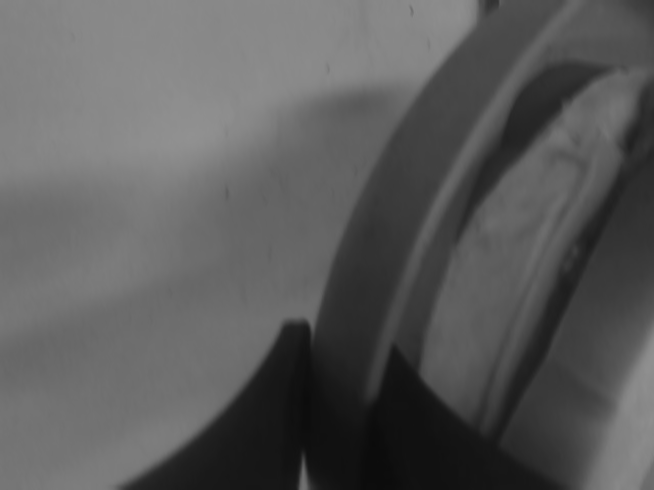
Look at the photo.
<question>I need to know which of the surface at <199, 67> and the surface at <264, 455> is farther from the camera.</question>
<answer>the surface at <199, 67></answer>
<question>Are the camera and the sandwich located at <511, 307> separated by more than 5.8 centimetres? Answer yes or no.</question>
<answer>yes</answer>
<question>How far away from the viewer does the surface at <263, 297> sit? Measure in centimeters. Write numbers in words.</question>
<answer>twenty-eight centimetres</answer>
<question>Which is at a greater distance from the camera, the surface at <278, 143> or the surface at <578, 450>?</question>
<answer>the surface at <278, 143></answer>
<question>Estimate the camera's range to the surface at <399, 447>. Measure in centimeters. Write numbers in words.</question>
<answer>seven centimetres</answer>
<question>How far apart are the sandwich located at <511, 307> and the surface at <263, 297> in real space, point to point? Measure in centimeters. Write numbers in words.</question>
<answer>eighteen centimetres</answer>
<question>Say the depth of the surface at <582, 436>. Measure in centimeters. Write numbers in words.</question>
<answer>eleven centimetres</answer>
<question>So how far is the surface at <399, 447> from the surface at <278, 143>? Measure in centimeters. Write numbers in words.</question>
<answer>twenty-one centimetres</answer>
